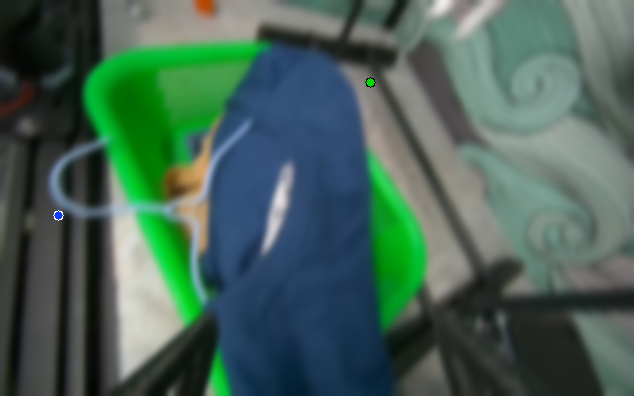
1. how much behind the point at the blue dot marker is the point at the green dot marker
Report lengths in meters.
Roughly 0.320 meters
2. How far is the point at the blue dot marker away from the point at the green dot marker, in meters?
Roughly 0.585 meters
